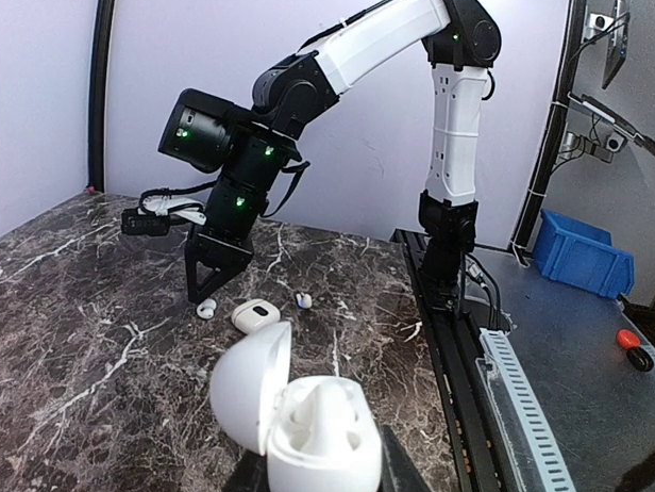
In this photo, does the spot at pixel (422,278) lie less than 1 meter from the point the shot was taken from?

Yep

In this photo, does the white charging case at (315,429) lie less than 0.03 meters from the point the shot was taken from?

Nope

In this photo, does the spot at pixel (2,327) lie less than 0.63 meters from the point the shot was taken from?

Yep

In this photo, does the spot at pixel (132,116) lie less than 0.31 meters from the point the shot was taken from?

Nope

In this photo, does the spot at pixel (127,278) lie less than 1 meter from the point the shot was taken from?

Yep

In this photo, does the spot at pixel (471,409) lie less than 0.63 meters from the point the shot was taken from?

Yep

